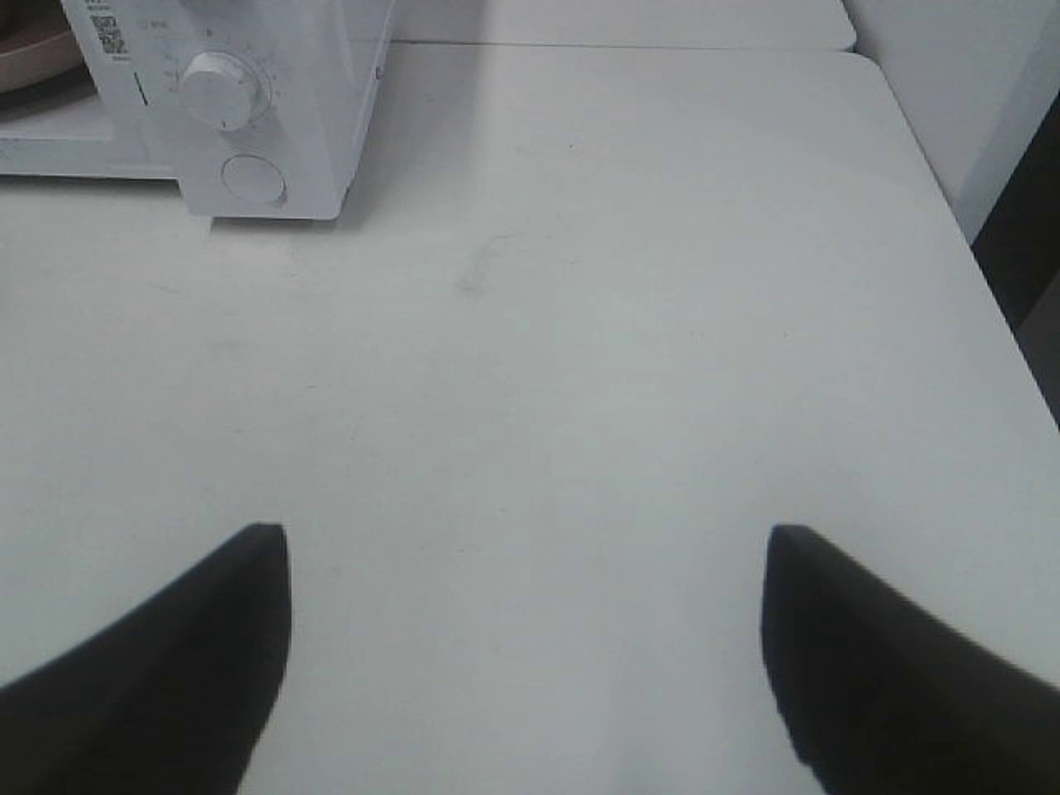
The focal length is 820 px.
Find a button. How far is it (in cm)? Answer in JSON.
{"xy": [252, 178], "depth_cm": 48.9}
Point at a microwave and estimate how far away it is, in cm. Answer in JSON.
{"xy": [240, 100], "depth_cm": 43.3}
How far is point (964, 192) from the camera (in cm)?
56.0
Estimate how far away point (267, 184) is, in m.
0.493
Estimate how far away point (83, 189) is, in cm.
55.2
